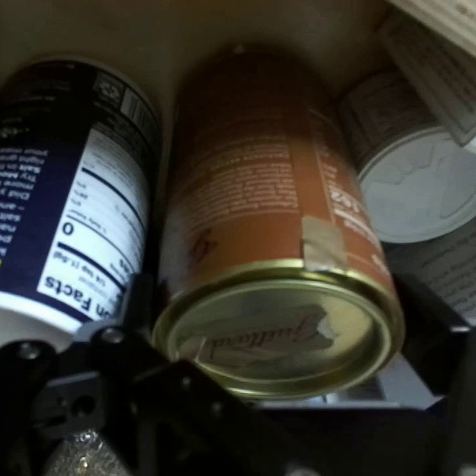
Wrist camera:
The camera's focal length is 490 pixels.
Distance of the salt canister @ (34, 178) from the lens? Use meters. Format: JSON
Answer: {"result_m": 0.158}
Distance of the brown container @ (259, 178) from the lens? Use meters. Format: JSON
Answer: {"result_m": 0.150}
How wide must the gripper open to fit around the brown container @ (259, 178)? Use meters. Format: JSON
Answer: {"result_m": 0.069}
